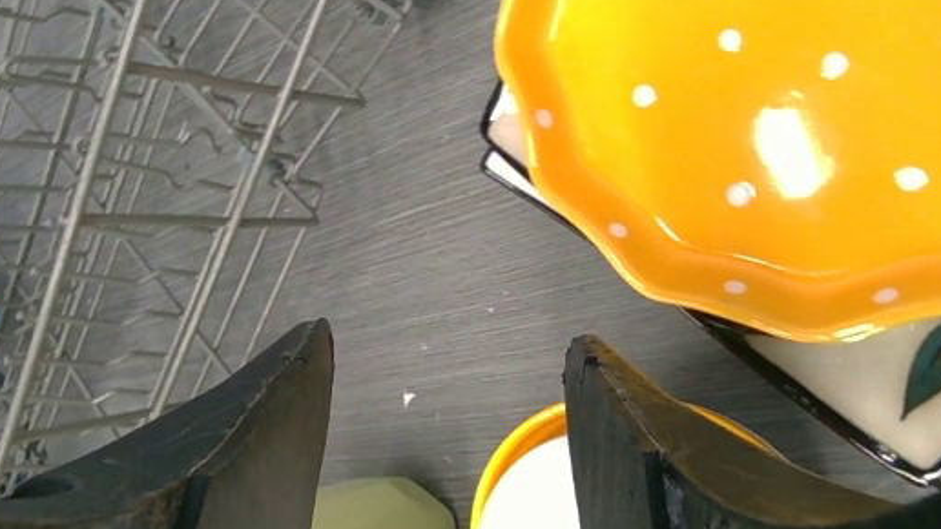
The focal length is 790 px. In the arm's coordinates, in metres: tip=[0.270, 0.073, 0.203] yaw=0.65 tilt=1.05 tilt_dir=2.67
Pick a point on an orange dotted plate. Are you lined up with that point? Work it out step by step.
Orange dotted plate: pixel (861, 26)
Spot straight below the gripper: (689, 318)
Gap right in the picture: about 0.049 m
Gap up in the picture: about 0.086 m
Picture right, in the arm's axes = (cos(yaw), sin(yaw)) = (cos(0.65), sin(0.65)) = (0.796, 0.605)
Picture up, in the arm's axes = (-sin(yaw), cos(yaw)) = (-0.605, 0.796)
Move = gap right * picture right + gap up * picture up = 0.049 * (0.796, 0.605) + 0.086 * (-0.605, 0.796) = (-0.013, 0.098) m
Target = tip + move = (0.270, 0.073) + (-0.013, 0.098) = (0.257, 0.171) m
Length of the move = sqrt((-0.013)^2 + 0.098^2) = 0.099 m
Lined up (within 0.02 m)? 0.099 >= 0.02, so no
